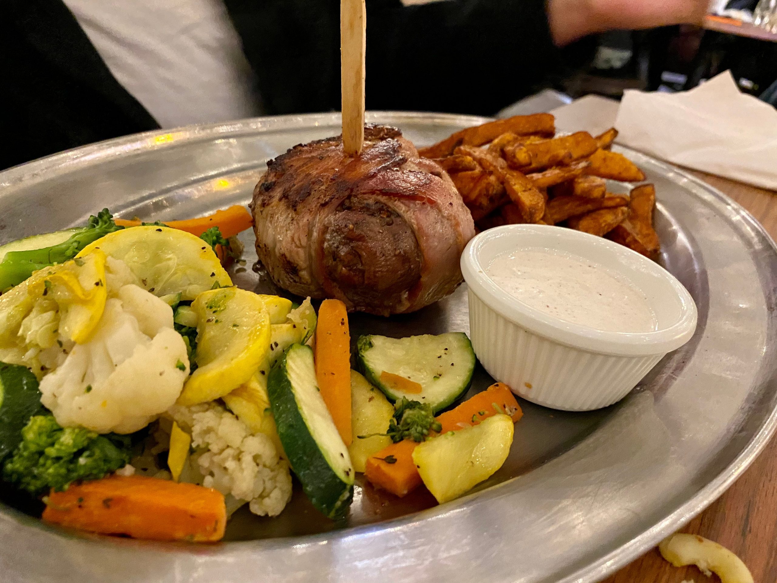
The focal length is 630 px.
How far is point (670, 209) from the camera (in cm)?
32.3
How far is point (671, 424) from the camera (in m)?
0.192
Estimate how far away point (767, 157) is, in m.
0.362
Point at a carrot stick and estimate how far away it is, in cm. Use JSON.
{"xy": [140, 508], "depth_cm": 15.4}
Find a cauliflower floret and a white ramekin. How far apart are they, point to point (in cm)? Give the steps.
Cauliflower floret: at (121, 368), depth ~ 15.3 cm
White ramekin: at (564, 343), depth ~ 19.0 cm
Gap across the image ~ 11.7 cm
Depth gap = 19.0 - 15.3 = 3.7 cm
Distance = sqrt(gap across the image**2 + depth gap**2) = sqrt(11.7**2 + 3.7**2) = 12.3 cm
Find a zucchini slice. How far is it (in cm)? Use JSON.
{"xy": [311, 433], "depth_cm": 16.3}
